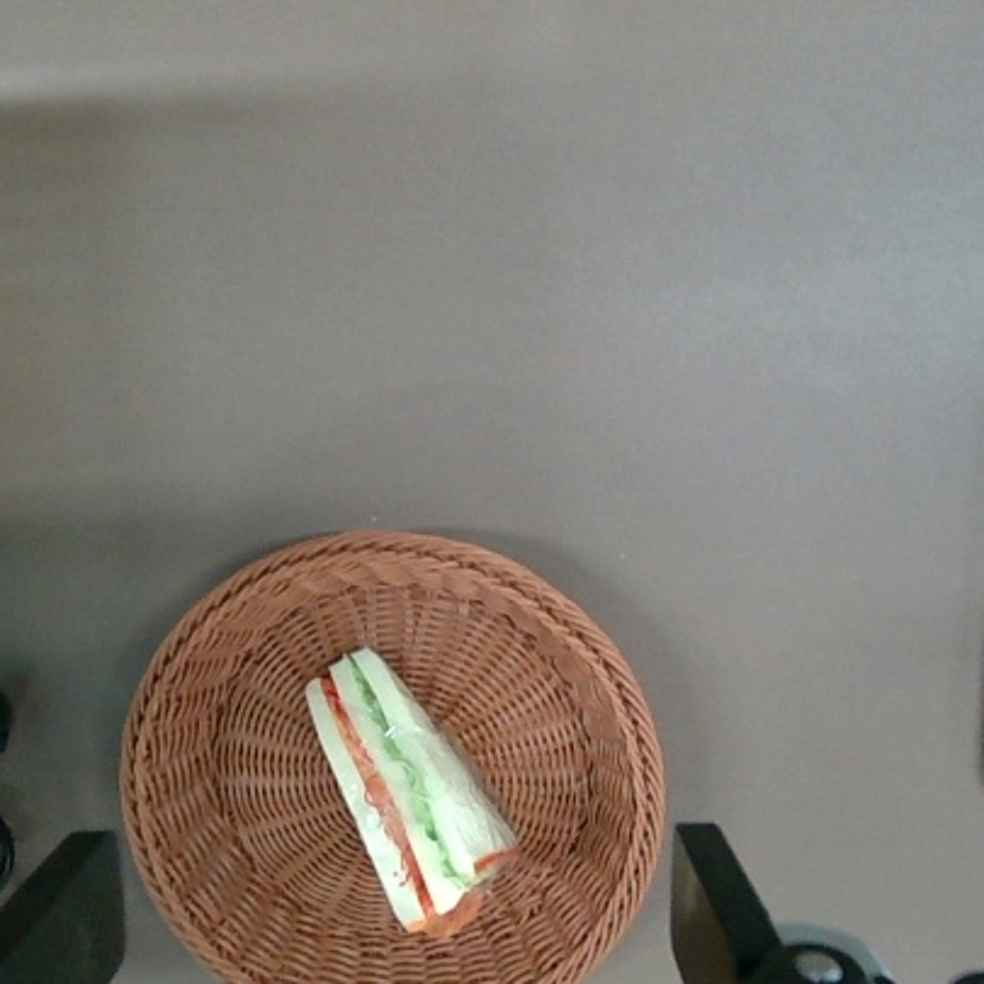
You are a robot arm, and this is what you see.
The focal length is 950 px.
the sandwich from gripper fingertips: 32.0 cm
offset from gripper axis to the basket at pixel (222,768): 15.7 cm left; 14.9 cm down
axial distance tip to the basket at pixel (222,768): 35.9 cm
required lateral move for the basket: left
